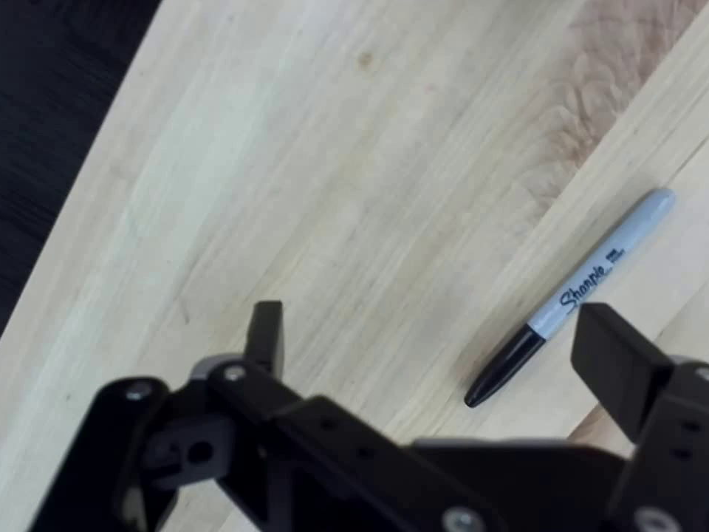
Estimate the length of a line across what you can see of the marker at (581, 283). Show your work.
Physical size ≈ 13.6 cm
Endpoints: (467, 403), (671, 190)
Size in the image = √((671 − 467)² + (403 − 190)²) = 295 px
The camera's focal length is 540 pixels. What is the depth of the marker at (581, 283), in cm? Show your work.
Distance from the camera = focal length × physical size ÷ size in the image = 540 × 13.6 ÷ 295 = 24.9 cm
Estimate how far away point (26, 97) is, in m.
1.11
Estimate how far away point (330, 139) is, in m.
0.25
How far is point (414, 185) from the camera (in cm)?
25.1
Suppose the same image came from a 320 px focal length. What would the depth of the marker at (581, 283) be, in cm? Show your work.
Distance from the camera = focal length × physical size ÷ size in the image = 320 × 13.6 ÷ 295 = 14.8 cm
